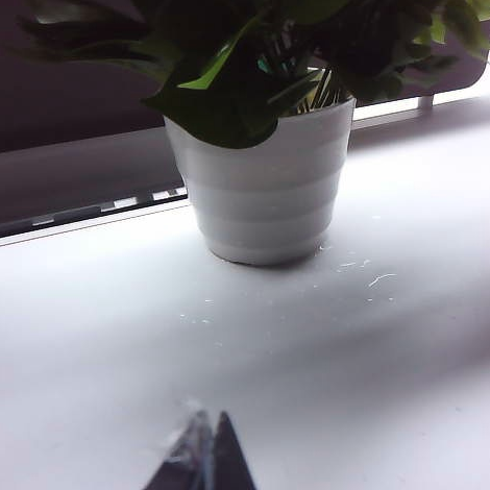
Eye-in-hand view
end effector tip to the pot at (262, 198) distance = 26 centimeters.
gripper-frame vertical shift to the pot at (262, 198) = 6 centimeters down.
